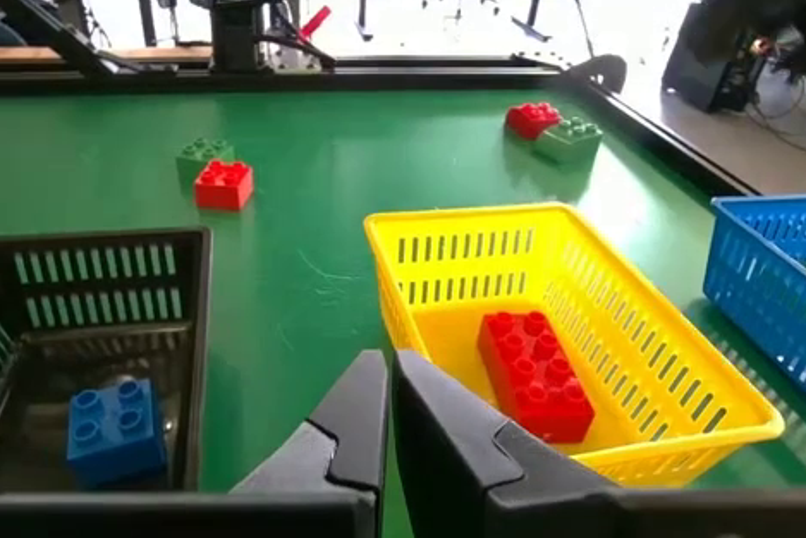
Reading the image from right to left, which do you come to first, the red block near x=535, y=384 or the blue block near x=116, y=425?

The red block

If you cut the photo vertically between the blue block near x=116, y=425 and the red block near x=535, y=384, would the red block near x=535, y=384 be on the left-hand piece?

No

